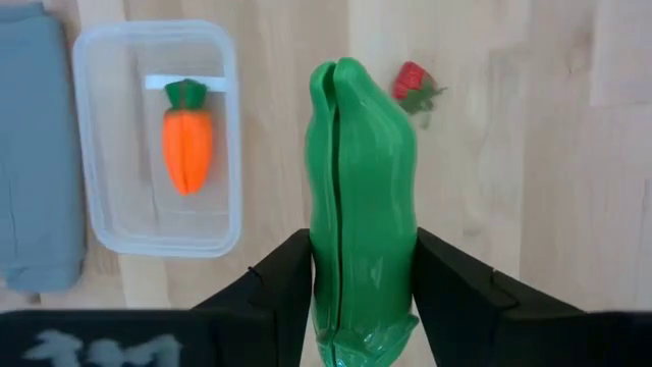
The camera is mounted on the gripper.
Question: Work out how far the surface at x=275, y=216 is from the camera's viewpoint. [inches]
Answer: 12.1 in

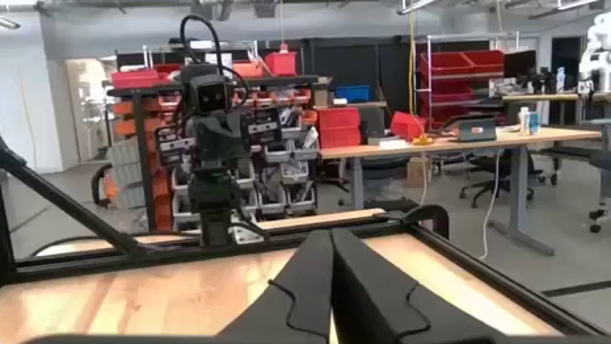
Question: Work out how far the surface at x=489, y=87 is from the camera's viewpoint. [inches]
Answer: 173.2 in

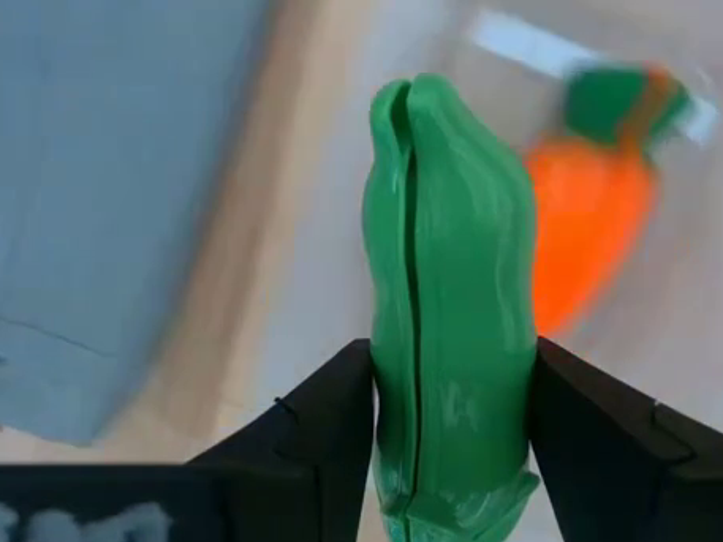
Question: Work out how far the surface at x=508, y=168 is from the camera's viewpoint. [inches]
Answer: 3.4 in

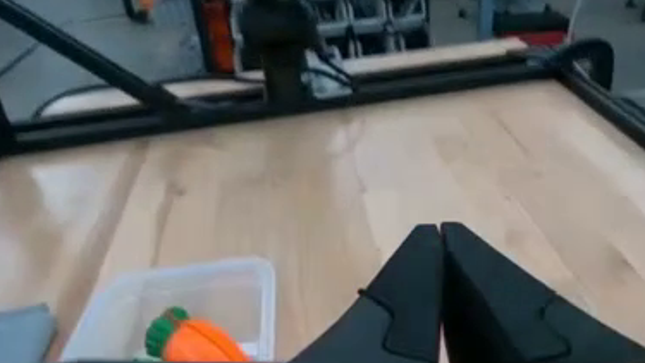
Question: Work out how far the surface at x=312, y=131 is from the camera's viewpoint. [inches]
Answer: 27.3 in

